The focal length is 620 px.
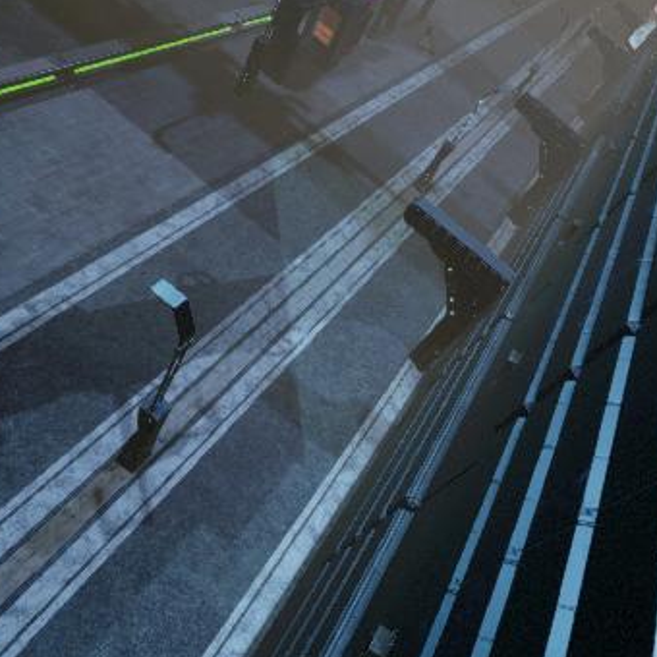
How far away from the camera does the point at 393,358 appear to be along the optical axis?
800 inches

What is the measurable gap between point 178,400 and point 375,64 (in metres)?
23.0

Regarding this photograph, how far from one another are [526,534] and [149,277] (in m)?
14.8

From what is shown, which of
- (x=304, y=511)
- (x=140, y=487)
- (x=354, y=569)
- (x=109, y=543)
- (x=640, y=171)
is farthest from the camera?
(x=304, y=511)

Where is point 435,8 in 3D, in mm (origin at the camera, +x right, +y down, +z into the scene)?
(7310, -21258, 40707)

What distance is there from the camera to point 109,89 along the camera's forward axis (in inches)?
871

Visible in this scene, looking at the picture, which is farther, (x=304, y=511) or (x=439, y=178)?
(x=439, y=178)

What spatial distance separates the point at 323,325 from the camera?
65.2 feet

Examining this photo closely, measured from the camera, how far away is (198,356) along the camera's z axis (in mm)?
17315

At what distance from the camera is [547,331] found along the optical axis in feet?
31.2

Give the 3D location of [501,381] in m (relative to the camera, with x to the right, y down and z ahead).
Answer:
(3.16, 0.97, 10.87)

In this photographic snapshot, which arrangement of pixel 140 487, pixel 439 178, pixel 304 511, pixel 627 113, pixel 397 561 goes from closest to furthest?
pixel 397 561 → pixel 140 487 → pixel 304 511 → pixel 627 113 → pixel 439 178

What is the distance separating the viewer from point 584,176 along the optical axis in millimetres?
20946

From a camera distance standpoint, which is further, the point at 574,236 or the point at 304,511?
the point at 304,511

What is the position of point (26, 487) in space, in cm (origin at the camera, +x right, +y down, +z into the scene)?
(-618, 333, 1374)

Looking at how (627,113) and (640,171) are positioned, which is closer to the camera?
(640,171)

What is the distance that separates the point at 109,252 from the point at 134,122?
5.94 meters

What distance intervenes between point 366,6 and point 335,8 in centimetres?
147

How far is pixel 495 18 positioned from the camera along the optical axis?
45297 mm

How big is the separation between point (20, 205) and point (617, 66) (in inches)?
1444

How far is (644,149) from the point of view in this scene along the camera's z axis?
13236mm

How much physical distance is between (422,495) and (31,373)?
985cm

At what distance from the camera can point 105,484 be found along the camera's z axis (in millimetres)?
14380
